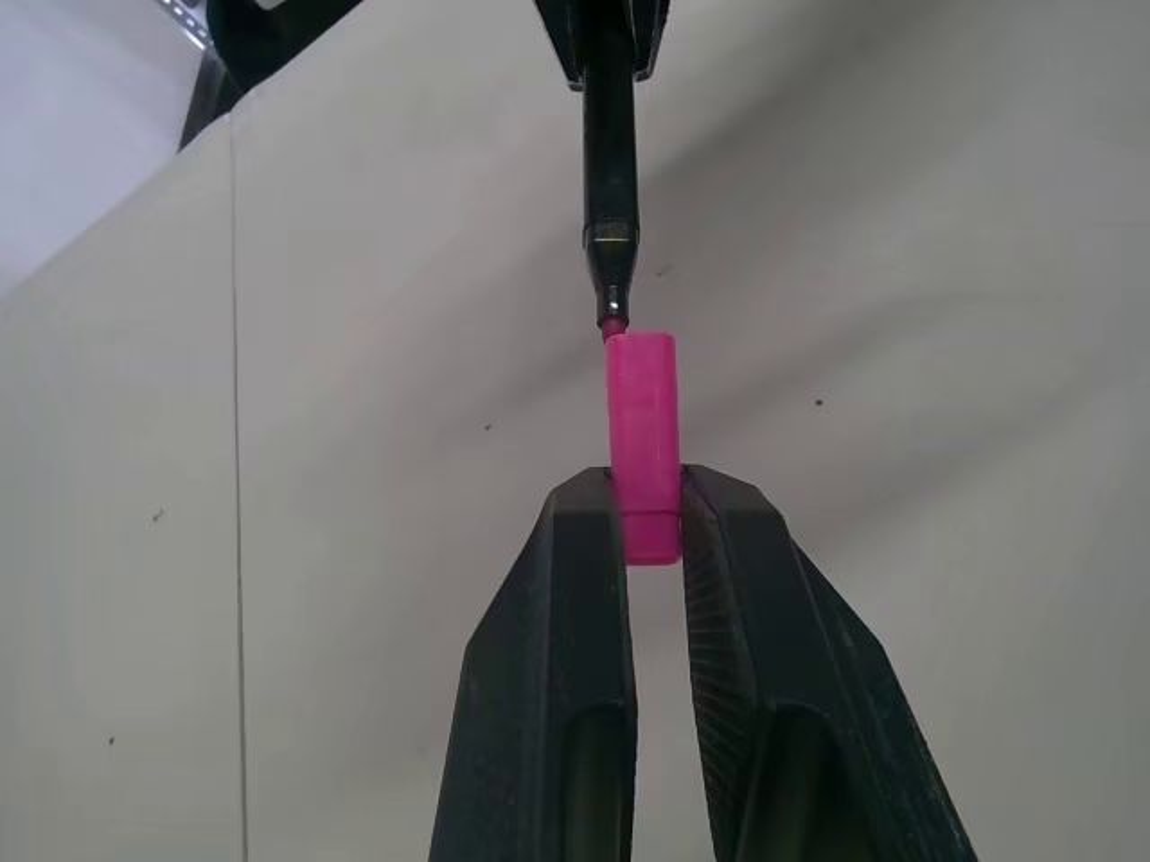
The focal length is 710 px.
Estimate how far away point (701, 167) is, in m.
0.247
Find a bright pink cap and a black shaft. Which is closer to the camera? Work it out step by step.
Bright pink cap: pixel (640, 358), depth ≈ 10.2 cm
Black shaft: pixel (608, 97), depth ≈ 12.7 cm
Depths: 10.2 < 12.7
Closer: bright pink cap
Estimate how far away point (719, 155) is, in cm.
24.6
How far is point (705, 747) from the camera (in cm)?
7.8
